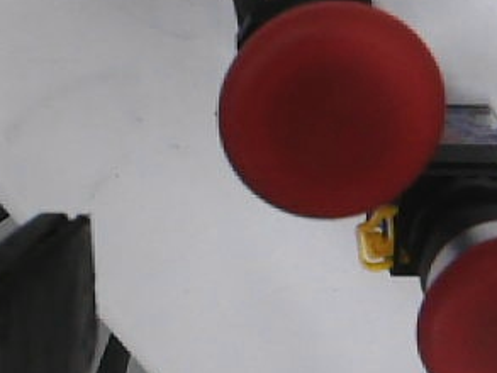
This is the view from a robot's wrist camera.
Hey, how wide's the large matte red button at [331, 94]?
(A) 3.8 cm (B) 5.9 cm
(A)
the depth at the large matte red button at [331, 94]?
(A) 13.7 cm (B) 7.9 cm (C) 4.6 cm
(A)
